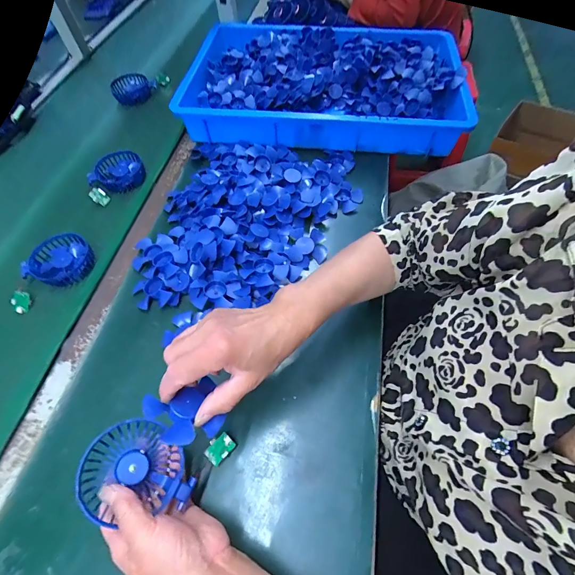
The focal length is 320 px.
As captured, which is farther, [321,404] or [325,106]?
[325,106]

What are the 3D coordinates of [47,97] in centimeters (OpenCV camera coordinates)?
(-58.8, -46.7, 77.5)

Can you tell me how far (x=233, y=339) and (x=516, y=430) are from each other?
226mm

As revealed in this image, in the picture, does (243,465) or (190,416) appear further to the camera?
(243,465)

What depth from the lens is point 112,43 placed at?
0.929 m

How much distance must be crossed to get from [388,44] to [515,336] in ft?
2.264

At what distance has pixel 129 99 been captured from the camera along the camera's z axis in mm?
742

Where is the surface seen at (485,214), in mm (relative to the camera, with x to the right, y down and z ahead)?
(171, -63, 273)

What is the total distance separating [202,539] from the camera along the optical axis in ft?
0.910

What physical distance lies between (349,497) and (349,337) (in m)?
0.189

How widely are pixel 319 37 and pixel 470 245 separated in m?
0.665

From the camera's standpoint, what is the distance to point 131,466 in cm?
31.3

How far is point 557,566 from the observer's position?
19.0 cm

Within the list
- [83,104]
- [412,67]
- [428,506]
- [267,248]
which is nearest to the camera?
[428,506]

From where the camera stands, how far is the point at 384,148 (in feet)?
2.034

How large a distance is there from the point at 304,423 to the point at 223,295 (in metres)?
0.207

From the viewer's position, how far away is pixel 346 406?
0.401 m

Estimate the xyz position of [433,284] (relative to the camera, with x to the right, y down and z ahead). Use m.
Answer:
(0.174, -0.004, 0.377)

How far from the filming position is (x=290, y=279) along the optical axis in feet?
1.626

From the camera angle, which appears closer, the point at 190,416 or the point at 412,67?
the point at 190,416

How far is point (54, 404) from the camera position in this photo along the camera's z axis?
40.8cm

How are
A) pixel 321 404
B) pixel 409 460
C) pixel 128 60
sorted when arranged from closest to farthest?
pixel 409 460
pixel 321 404
pixel 128 60

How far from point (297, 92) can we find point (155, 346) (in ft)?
1.860
